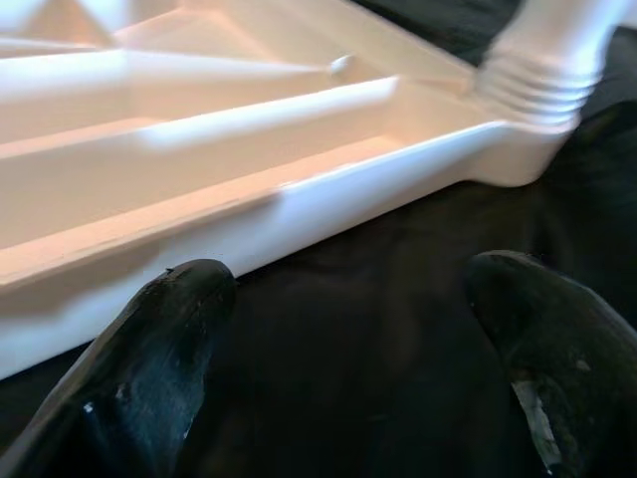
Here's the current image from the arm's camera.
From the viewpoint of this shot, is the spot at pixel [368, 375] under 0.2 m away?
yes
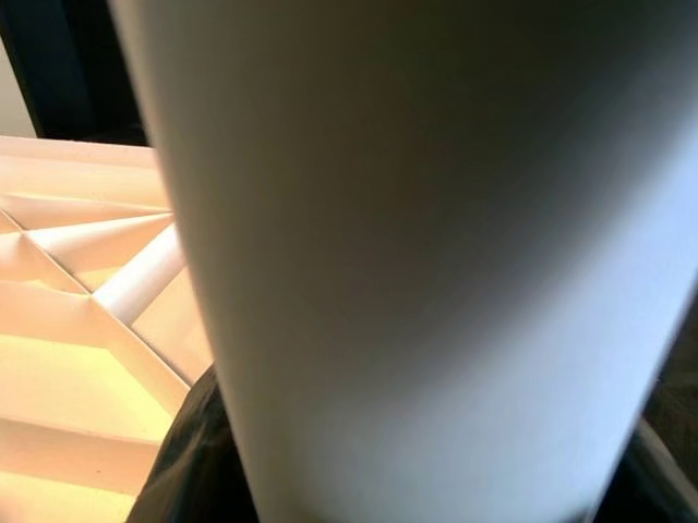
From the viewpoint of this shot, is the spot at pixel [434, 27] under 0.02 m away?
no
